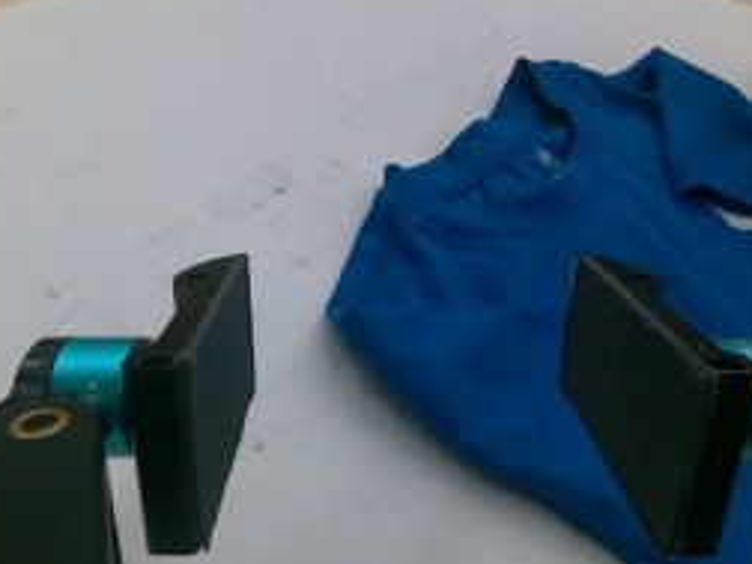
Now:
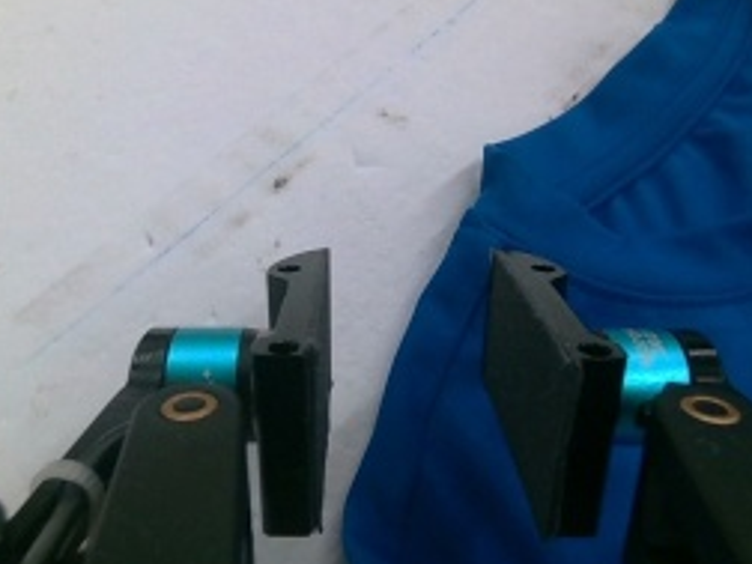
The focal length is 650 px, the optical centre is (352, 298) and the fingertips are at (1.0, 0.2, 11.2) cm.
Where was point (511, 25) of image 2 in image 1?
[402, 122]
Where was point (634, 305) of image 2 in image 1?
[467, 235]
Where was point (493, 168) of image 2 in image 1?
[392, 179]
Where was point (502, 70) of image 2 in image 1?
[397, 142]
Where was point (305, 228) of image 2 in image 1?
[295, 209]
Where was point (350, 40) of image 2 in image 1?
[313, 129]
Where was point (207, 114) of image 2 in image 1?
[237, 160]
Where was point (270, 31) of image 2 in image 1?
[268, 124]
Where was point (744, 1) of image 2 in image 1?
[529, 112]
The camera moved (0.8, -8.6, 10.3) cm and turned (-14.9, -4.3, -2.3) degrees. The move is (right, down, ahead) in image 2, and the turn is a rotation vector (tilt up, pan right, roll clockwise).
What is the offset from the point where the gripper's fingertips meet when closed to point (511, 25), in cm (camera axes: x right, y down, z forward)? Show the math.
In image 1: (402, 122)
Lens distortion: small
With the camera's turn undone = (402, 122) rotated by (14.9, 4.3, 2.3) degrees = (472, -77)
Parallax in y = -77 - 25 = -102 px
Pixels from centre = -77 - 298 = -375 px
Depth = (focal length * move down - pixels from centre * move ahead) / parallax = (650 * (-8.6) - (-375) * 10.3) / (-102) = (-5590 - (-3862.5)) / (-102) = -1727.5 / (-102) = 16.9 cm
Right of the camera = (x - centre x) * depth / focal length = (511 - 352) * 16.9 / 650 = 4.1 cm
Down from the camera = (y - centre y) * depth / focal length = (25 - 298) * 16.9 / 650 = -7.1 cm
From the fingertips = (right, down, depth) - fingertips = (4.1, -7.1, 16.9) - (1.0, 0.2, 11.2) = (3.1, -7.3, 5.7) cm
Between the fingers? no
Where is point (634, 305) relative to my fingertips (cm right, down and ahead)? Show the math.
In image 1: (467, 235)
Lens distortion: small
With the camera's turn undone = (467, 235) rotated by (14.9, 4.3, 2.3) degrees = (533, 59)
Parallax in y = 59 - 305 = -246 px
Pixels from centre = 59 - 298 = -239 px
Depth = (focal length * move down - pixels from centre * move ahead) / parallax = (650 * (-8.6) - (-239) * 10.3) / (-246) = (-5590 - (-2461.7)) / (-246) = -3128.3 / (-246) = 12.7 cm
Right of the camera = (x - centre x) * depth / focal length = (634 - 352) * 12.7 / 650 = 5.5 cm
Down from the camera = (y - centre y) * depth / focal length = (305 - 298) * 12.7 / 650 = 0.1 cm
From the fingertips = (right, down, depth) - fingertips = (5.5, 0.1, 12.7) - (1.0, 0.2, 11.2) = (4.5, -0.1, 1.5) cm
Between the fingers? maybe
